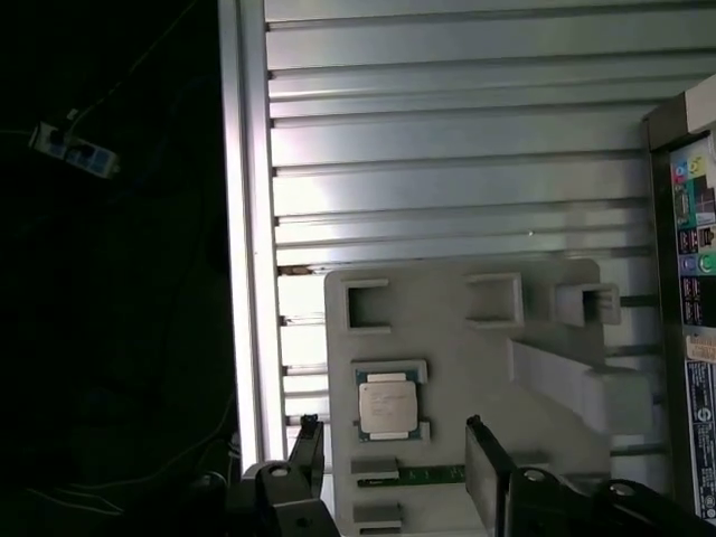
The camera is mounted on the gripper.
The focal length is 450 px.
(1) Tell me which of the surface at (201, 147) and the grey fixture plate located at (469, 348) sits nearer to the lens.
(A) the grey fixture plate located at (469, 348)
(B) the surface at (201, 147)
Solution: A
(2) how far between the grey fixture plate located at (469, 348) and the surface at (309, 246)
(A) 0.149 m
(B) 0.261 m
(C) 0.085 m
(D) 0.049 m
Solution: A
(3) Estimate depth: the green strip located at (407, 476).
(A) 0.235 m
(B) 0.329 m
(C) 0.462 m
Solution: B
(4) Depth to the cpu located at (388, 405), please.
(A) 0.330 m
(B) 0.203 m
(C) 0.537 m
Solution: A
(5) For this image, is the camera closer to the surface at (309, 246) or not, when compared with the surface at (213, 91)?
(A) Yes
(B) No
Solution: A
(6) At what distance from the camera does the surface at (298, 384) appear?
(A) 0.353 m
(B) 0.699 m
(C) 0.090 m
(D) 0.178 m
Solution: A
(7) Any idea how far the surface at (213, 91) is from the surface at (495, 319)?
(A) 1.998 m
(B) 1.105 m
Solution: B
